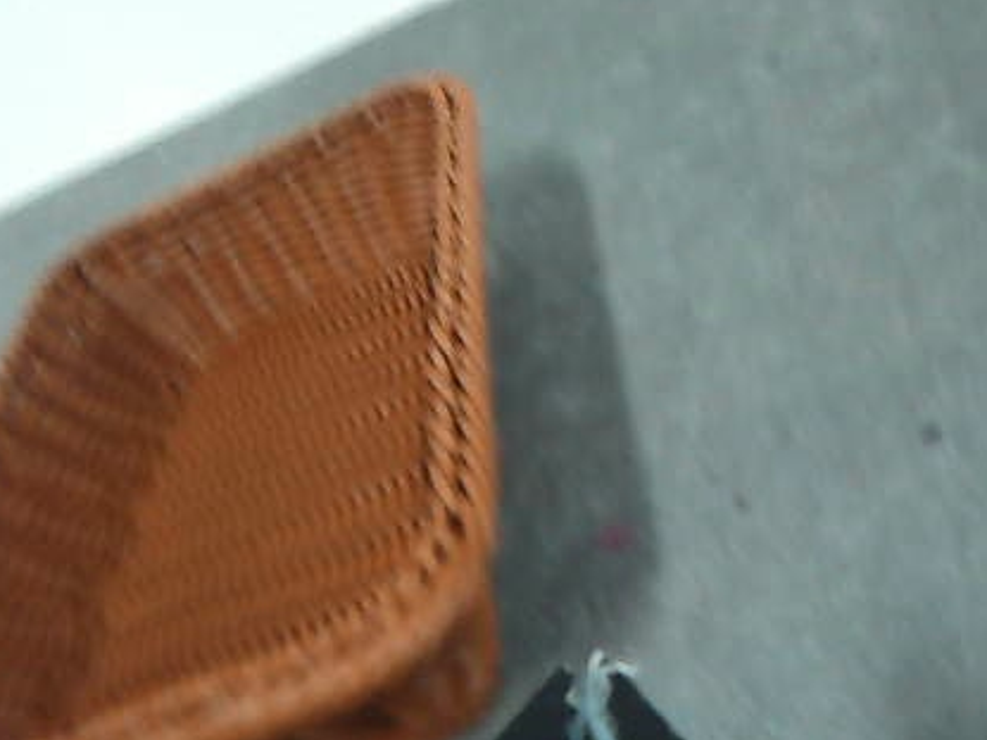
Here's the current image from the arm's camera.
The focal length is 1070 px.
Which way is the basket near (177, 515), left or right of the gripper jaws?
left
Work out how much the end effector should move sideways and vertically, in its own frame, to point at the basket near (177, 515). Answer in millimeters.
150 to the left, then 76 down
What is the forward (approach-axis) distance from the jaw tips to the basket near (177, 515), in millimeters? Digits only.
238
